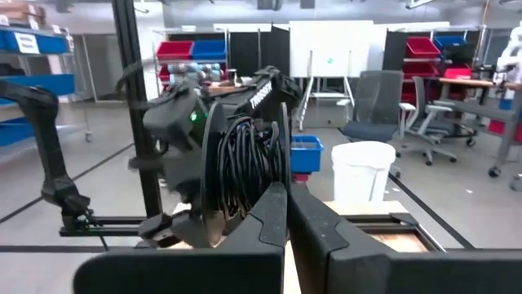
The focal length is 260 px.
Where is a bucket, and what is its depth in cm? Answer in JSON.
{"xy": [363, 159], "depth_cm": 179.0}
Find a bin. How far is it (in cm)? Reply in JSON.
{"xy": [209, 50], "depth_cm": 419.9}
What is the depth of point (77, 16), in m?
5.118
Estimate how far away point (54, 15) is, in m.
5.018
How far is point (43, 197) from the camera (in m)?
0.723
